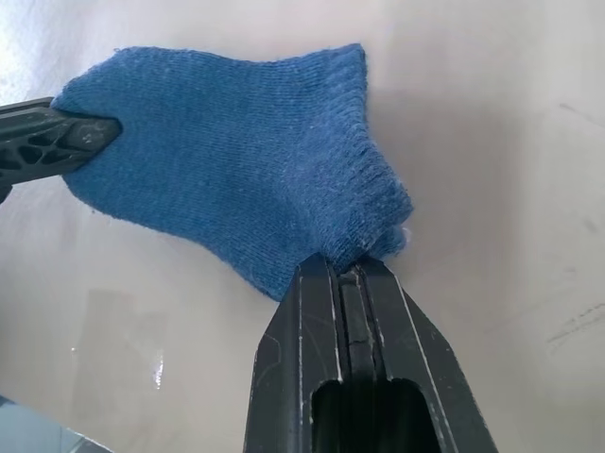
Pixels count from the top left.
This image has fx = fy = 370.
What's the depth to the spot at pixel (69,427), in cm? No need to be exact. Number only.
20
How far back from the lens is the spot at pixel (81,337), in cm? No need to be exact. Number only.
21
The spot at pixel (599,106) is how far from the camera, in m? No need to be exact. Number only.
0.12
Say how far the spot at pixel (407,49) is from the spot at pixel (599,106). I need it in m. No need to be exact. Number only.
0.07
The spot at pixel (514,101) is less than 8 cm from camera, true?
no
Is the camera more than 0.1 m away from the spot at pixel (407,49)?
yes
